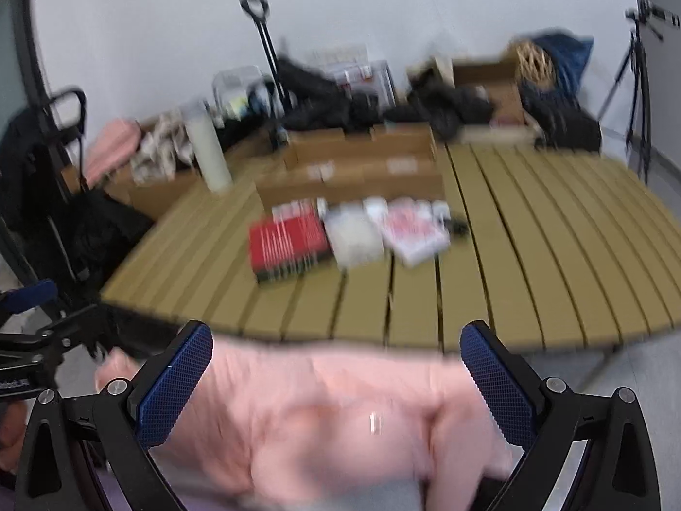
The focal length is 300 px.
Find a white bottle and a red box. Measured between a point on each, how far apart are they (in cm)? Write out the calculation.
White bottle: pixel (208, 149), depth ≈ 60.1 cm
Red box: pixel (288, 241), depth ≈ 40.0 cm
Offset in the image plane ≈ 29.5 cm
Depth offset = 60.1 − 40.0 = 20.1 cm
Straight-line distance = √(offset in the image plane² + depth offset²) = √(29.5² + 20.1²) = 35.7 cm
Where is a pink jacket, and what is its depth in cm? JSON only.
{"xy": [323, 416], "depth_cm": 20.1}
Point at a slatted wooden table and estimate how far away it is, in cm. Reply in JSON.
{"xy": [536, 236], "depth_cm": 36.9}
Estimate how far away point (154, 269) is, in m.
0.47
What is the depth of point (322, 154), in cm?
65.7
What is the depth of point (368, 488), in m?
0.16
